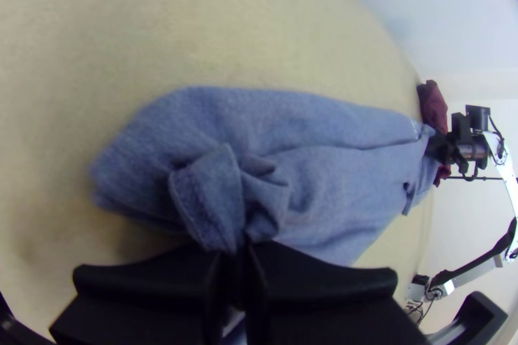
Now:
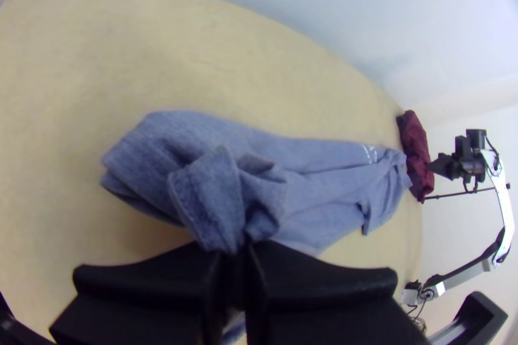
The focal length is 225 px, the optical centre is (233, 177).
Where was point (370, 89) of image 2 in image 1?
[393, 47]
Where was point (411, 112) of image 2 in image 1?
[433, 83]
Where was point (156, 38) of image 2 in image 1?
out of view
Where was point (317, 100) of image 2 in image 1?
[337, 43]
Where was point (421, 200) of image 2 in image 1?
[436, 184]
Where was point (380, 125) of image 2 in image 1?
[404, 92]
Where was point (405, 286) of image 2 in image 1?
[413, 280]
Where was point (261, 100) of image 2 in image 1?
[245, 25]
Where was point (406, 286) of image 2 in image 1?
[413, 280]
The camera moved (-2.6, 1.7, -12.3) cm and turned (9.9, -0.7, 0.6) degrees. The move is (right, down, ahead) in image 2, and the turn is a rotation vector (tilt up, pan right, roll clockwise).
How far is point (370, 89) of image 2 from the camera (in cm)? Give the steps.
Same point in image 1: (393, 47)
Lens distortion: too large to triangulate
Estimated depth: about 49.6 cm
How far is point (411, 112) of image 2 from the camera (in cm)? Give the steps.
Same point in image 1: (433, 83)
Lens distortion: too large to triangulate
Estimated depth: about 56.5 cm
